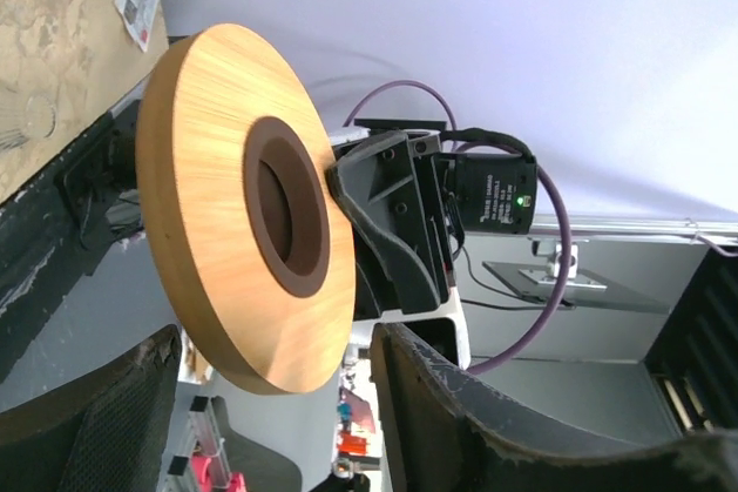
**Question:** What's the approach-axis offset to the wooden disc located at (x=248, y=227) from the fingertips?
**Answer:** Around 16 millimeters forward.

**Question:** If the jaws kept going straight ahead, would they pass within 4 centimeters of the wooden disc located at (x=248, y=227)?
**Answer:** Yes

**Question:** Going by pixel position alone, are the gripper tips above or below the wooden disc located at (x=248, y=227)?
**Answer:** The gripper tips appear below the wooden disc located at (x=248, y=227) in the 2D image.

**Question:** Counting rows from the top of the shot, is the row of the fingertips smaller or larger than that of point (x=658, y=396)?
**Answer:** The row number is smaller for the fingertips.

